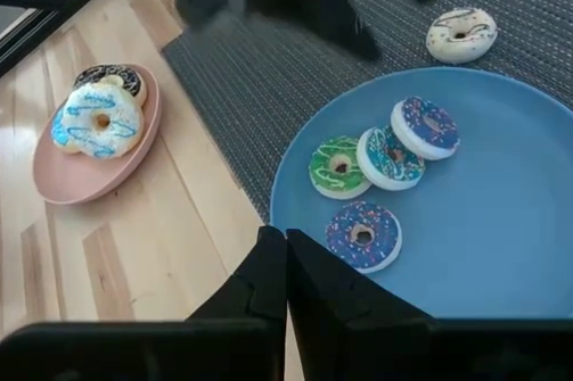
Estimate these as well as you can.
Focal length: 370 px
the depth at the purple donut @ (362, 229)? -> About 9.7 inches.
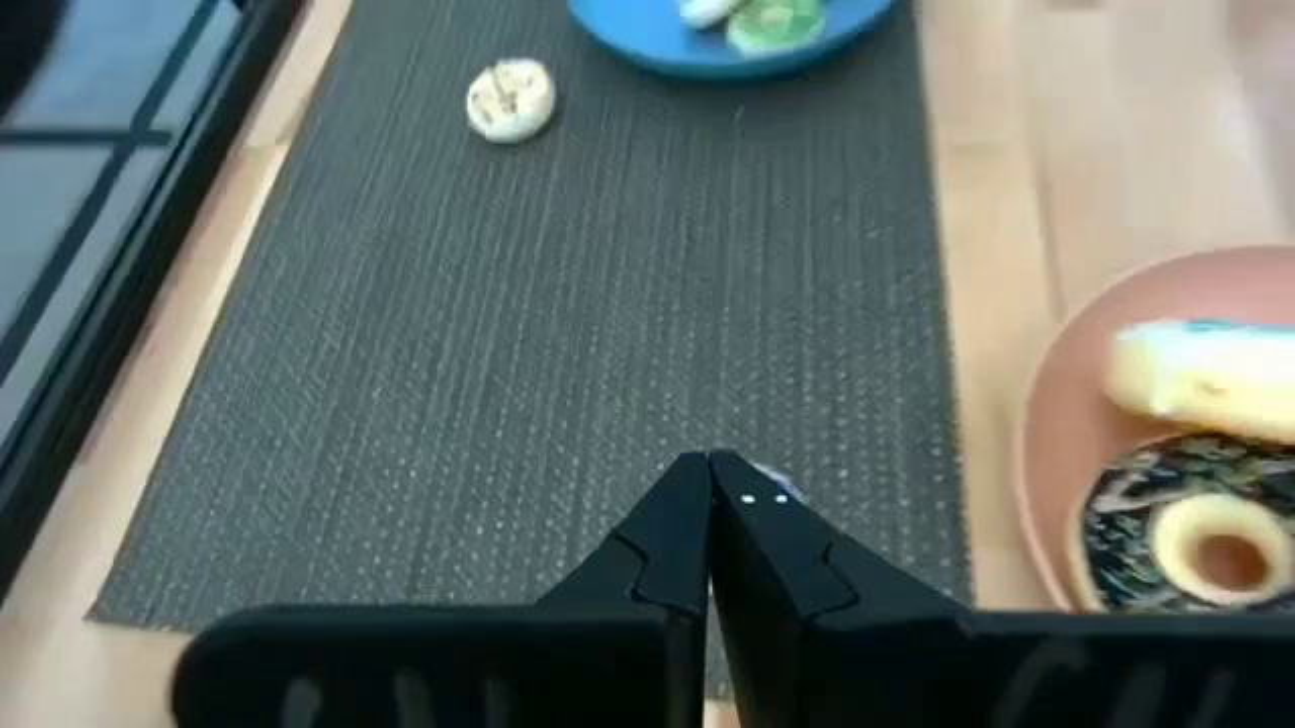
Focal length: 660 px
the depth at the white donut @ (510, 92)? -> About 14.0 inches.
